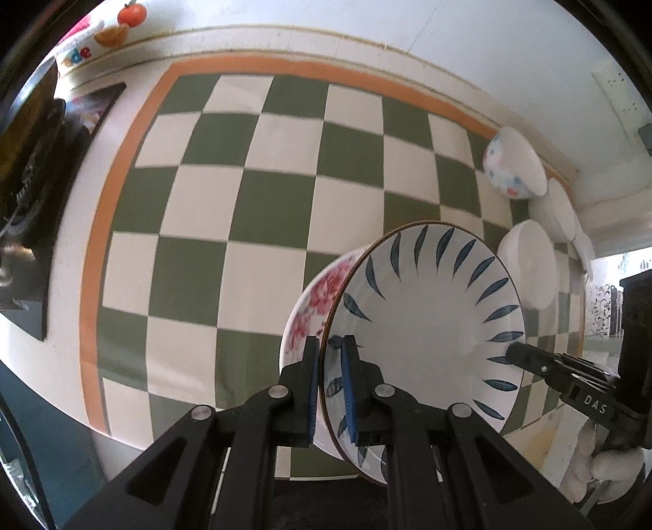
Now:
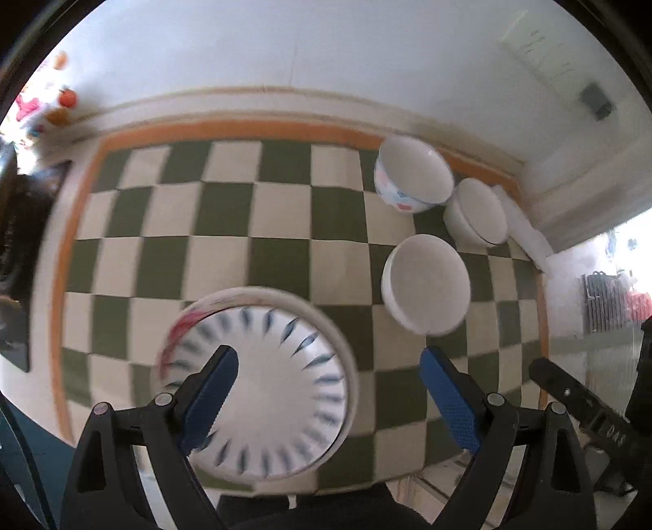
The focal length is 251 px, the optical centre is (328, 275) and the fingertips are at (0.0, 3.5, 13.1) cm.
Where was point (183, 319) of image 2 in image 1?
[329, 273]
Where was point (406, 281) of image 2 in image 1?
[524, 261]
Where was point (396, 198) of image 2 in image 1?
[509, 183]
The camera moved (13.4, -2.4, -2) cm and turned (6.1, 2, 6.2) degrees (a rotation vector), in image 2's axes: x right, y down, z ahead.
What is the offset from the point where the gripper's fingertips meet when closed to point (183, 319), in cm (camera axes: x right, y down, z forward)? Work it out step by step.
Match in image 1: (329, 273)
Lens distortion: too large to triangulate
Depth ≈ 20.5 cm
Right of the camera ≈ -13.6 cm
Down from the camera ≈ 4.1 cm
Offset = (right, down, depth) - fingertips = (-13.6, 4.1, 20.5) - (0.0, 3.5, 13.1) = (-13.6, 0.6, 7.4) cm
Between the fingers? no
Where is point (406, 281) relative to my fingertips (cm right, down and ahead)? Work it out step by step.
Match in image 1: (524, 261)
Lens distortion: too large to triangulate
Depth ≈ 28.0 cm
Right of the camera ≈ 9.1 cm
Down from the camera ≈ 0.7 cm
Offset = (right, down, depth) - fingertips = (9.1, 0.7, 28.0) - (0.0, 3.5, 13.1) = (9.1, -2.8, 14.9) cm
Between the fingers? no
